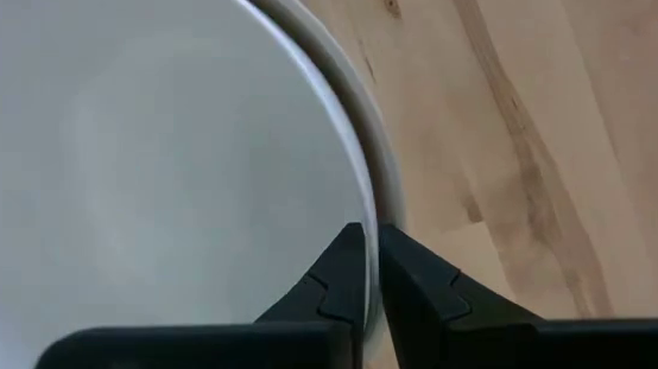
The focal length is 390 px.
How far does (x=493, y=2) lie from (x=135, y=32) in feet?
0.67

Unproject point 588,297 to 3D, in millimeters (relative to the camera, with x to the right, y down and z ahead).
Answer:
(178, 77, 259)

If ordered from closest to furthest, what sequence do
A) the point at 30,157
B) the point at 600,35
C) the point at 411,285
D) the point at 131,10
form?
the point at 411,285 < the point at 131,10 < the point at 30,157 < the point at 600,35

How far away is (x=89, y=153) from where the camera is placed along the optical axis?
13.7 centimetres

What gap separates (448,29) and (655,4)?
11.6 cm

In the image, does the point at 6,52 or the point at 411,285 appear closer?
the point at 411,285

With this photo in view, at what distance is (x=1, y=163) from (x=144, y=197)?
4.8 centimetres

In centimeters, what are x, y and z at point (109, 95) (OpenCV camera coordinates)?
(-7.2, -3.0, 13.0)

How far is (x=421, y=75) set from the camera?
0.25 meters

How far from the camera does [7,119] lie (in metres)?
0.13

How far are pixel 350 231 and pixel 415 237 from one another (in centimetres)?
18.6

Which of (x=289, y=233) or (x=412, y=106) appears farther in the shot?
(x=412, y=106)

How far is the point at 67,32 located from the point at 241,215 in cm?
7.8

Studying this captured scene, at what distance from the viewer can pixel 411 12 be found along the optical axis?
9.46 inches

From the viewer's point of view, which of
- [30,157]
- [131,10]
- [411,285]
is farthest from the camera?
[30,157]

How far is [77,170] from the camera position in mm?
139

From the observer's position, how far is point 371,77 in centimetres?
25.4

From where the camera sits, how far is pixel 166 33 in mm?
116

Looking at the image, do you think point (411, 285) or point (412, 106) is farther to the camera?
point (412, 106)

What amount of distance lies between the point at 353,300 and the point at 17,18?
0.13m

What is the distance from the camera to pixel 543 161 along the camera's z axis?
0.24 meters

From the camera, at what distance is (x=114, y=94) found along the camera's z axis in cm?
12.9

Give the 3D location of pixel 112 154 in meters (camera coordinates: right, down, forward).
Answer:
(-0.075, -0.010, 0.136)
